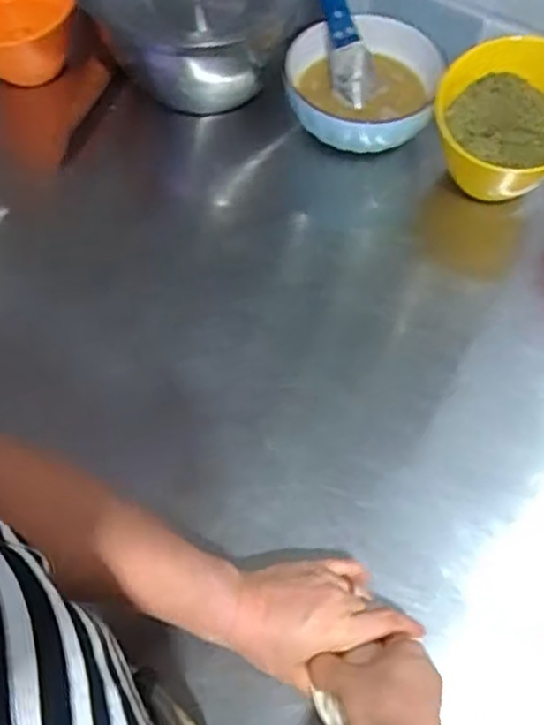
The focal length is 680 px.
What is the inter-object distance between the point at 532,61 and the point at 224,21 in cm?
35.4

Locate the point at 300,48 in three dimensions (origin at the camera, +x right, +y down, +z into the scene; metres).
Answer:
(0.034, -0.366, 0.798)

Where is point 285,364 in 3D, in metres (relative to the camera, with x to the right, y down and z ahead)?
(0.014, 0.002, 0.673)

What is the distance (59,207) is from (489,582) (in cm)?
67.8

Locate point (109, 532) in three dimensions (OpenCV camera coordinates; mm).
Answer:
(-101, 106, 421)

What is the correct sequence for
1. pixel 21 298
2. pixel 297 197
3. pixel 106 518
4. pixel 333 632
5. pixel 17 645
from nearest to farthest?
pixel 17 645, pixel 106 518, pixel 333 632, pixel 21 298, pixel 297 197

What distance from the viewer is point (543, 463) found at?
2.066ft

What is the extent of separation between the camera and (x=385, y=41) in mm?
788

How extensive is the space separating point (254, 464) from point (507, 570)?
240mm

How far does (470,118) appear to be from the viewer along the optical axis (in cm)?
75.0

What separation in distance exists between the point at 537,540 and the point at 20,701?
498 millimetres

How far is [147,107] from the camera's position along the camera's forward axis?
87.5cm

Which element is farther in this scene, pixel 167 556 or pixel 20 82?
pixel 20 82

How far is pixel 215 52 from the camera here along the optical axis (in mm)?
725

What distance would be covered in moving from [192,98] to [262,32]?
0.11 m

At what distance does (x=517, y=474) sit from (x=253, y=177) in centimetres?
50.1

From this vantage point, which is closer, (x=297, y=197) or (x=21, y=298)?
(x=21, y=298)

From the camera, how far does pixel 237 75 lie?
76.0cm

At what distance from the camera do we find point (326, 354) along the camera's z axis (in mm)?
682

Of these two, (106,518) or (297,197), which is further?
(297,197)

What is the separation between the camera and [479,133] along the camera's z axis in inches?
29.34

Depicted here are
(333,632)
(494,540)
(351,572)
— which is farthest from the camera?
(494,540)

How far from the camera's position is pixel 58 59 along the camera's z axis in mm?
811
